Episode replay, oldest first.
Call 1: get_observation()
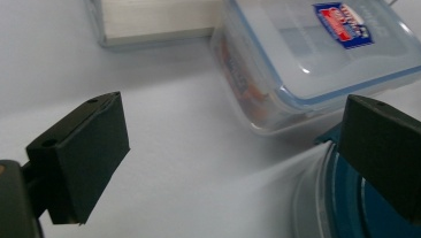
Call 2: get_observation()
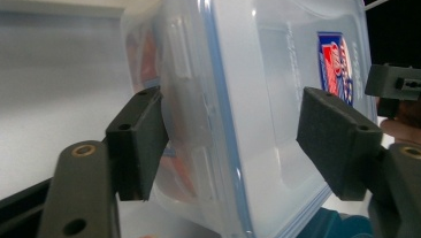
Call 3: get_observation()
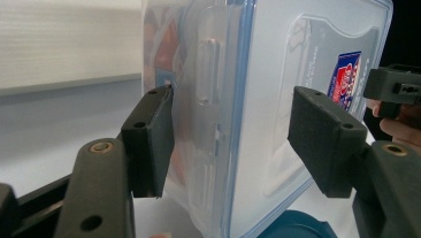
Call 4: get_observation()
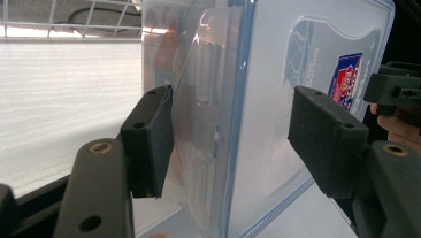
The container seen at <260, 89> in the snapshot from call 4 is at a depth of one hundred two millimetres.
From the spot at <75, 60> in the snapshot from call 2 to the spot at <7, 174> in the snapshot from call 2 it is fifty-eight millimetres.
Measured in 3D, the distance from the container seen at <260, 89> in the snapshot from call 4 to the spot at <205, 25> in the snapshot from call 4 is thirty-three millimetres.
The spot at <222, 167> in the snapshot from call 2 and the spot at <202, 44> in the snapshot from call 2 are forty-four millimetres apart.
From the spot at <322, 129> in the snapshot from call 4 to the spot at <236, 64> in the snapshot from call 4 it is thirty-eight millimetres.
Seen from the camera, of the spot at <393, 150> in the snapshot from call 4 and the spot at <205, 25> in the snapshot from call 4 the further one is the spot at <205, 25> in the snapshot from call 4.
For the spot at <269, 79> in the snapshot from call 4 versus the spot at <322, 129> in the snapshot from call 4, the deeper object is the spot at <269, 79> in the snapshot from call 4.
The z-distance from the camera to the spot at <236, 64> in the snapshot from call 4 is ninety millimetres.
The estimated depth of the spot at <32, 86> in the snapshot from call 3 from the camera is one hundred sixty-three millimetres.
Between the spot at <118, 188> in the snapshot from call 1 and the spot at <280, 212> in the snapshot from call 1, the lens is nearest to the spot at <118, 188> in the snapshot from call 1.
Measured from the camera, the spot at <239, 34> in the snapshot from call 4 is eighty-seven millimetres away.
